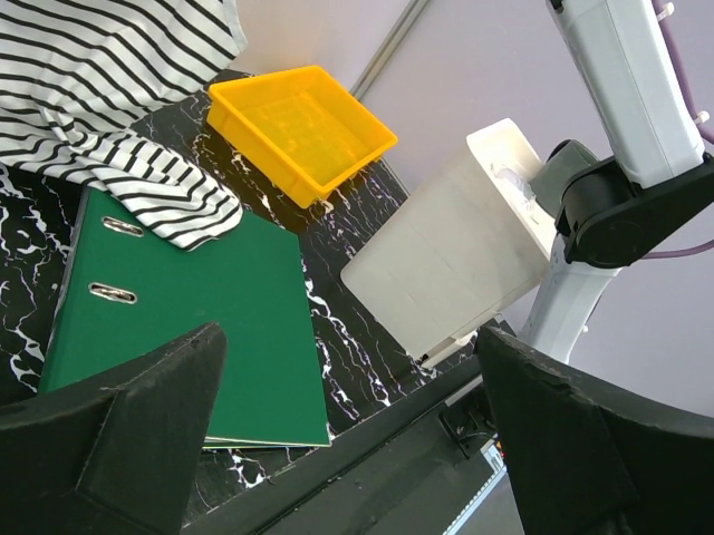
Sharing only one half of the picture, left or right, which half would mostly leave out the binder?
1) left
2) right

2) right

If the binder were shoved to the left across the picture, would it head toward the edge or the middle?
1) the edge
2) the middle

1) the edge

